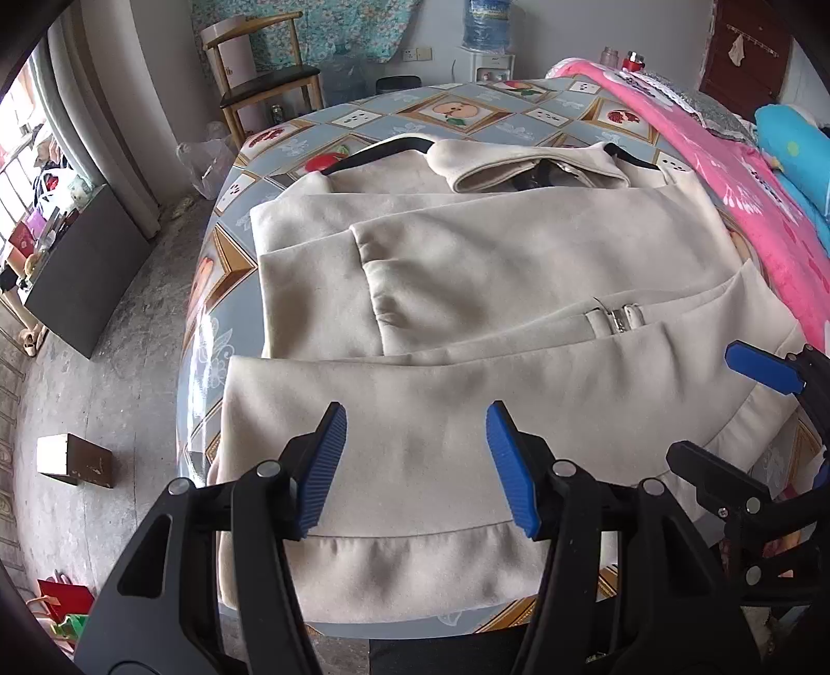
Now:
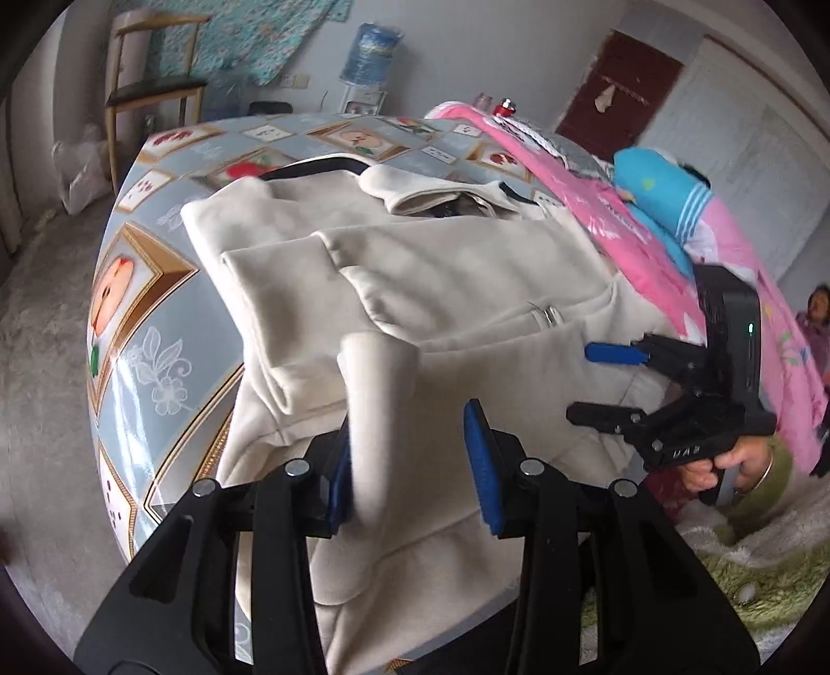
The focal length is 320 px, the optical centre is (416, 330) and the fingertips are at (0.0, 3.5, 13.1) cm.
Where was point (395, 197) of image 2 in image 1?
[455, 174]
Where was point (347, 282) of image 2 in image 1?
[364, 279]
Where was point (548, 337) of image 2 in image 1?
[600, 347]
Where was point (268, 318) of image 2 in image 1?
[277, 318]
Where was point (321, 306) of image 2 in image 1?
[332, 305]
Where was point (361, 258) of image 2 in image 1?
[395, 249]
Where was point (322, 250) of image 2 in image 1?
[351, 245]
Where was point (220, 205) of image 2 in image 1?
[277, 206]
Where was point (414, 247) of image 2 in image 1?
[465, 231]
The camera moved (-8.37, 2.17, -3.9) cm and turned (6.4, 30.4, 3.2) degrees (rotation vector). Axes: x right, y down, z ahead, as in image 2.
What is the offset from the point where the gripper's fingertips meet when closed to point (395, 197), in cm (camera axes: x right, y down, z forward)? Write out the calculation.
Match in image 1: (455, 174)
Lens distortion: small
Without the rotation = (455, 174) rotated by (-6.4, -30.4, -3.2) degrees = (271, 208)
Parallax in x = 271 - 395 = -124 px
Pixels from centre = 271 - 416 = -145 px
Depth = (focal length * move right - pixels from centre * move ahead) / parallax = (320 * (-8.37) - (-145) * (-3.9)) / (-124) = (-2678.4 - 565.5) / (-124) = -3243.9 / (-124) = 26.2 cm
Right of the camera ≈ -1.9 cm
Down from the camera ≈ -11.6 cm
From the fingertips = (right, down, depth) - fingertips = (-1.9, -11.6, 26.2) - (0.0, 3.5, 13.1) = (-1.9, -15.1, 13.1) cm
Is that point where the fingertips would close? no
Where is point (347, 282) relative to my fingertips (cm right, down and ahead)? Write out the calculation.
Match in image 1: (364, 279)
Lens distortion: small
Without the rotation = (364, 279) rotated by (-6.4, -30.4, -3.2) degrees = (150, 316)
Parallax in x = 150 - 347 = -197 px
Pixels from centre = 150 - 416 = -266 px
Depth = (focal length * move right - pixels from centre * move ahead) / parallax = (320 * (-8.37) - (-266) * (-3.9)) / (-197) = (-2678.4 - 1037.4) / (-197) = -3715.8 / (-197) = 18.9 cm
Right of the camera = (x - centre x) * depth / focal length = (347 - 416) * 18.9 / 320 = -4.1 cm
Down from the camera = (y - centre y) * depth / focal length = (282 - 330) * 18.9 / 320 = -2.8 cm
From the fingertips = (right, down, depth) - fingertips = (-4.1, -2.8, 18.9) - (0.0, 3.5, 13.1) = (-4.1, -6.3, 5.8) cm
Is that point where the fingertips would close? no
